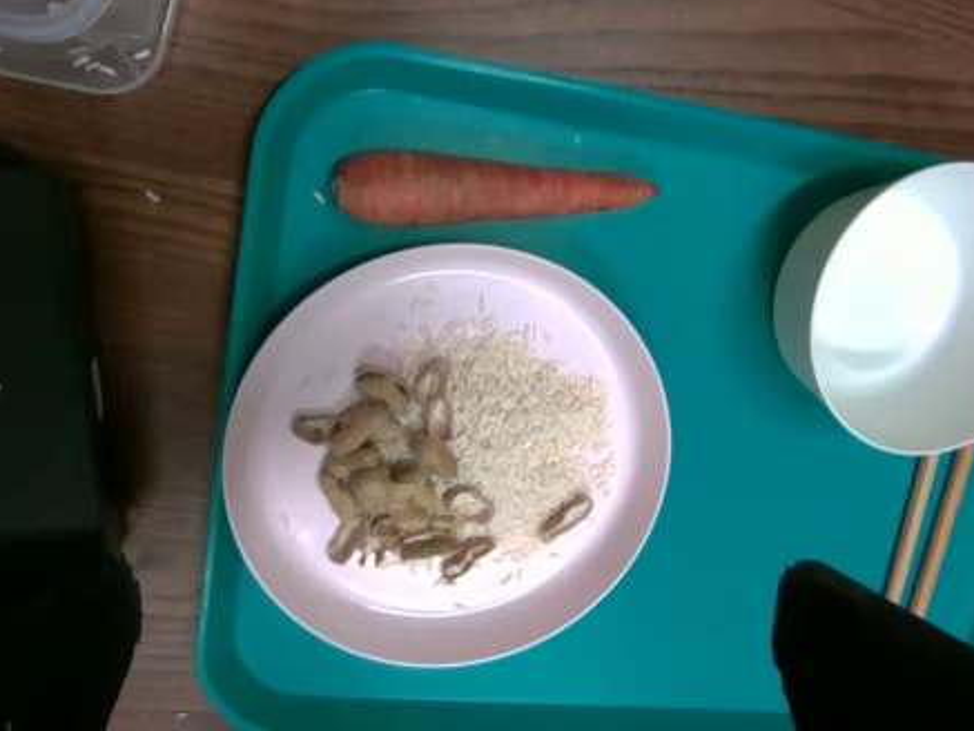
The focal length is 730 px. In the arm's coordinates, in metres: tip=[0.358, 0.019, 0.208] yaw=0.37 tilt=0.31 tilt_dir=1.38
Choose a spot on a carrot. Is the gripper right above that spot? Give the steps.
Carrot: at (408, 188)
Going straight down, the gripper lands at: (374, 317)
Error right in the image ≈ 0.012 m
Error up in the image ≈ 0.051 m
Image right, in the arm's axes = (cos(yaw), sin(yaw)) = (cos(0.37), sin(0.37)) = (0.932, 0.362)
Image up, in the arm's axes = (-sin(yaw), cos(yaw)) = (-0.362, 0.932)
Move = error right × image right + error up × image up = 0.012 × (0.932, 0.362) + 0.051 × (-0.362, 0.932) = (-0.007, 0.052) m
New position = tip + move = (0.358, 0.019) + (-0.007, 0.052) = (0.351, 0.071) m
Distance to move = √((-0.007)² + 0.052²) = 0.052 m
Lined up (within 0.02 m)? 0.052 ≥ 0.02, so no
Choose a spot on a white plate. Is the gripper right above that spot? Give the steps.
White plate: at (404, 620)
Going straight down, the gripper lands at: (374, 317)
Error right in the image ≈ 0.012 m
Error up in the image ≈ -0.139 m
Image right, in the arm's axes = (cos(yaw), sin(yaw)) = (cos(0.37), sin(0.37)) = (0.932, 0.362)
Image up, in the arm's axes = (-sin(yaw), cos(yaw)) = (-0.362, 0.932)
Move = error right × image right + error up × image up = 0.012 × (0.932, 0.362) + (-0.139) × (-0.362, 0.932) = (0.062, -0.125) m
New position = tip + move = (0.358, 0.019) + (0.062, -0.125) = (0.420, -0.106) m
Distance to move = √(0.062² + (-0.125)²) = 0.140 m
Lined up (within 0.02 m)? 0.140 ≥ 0.02, so no
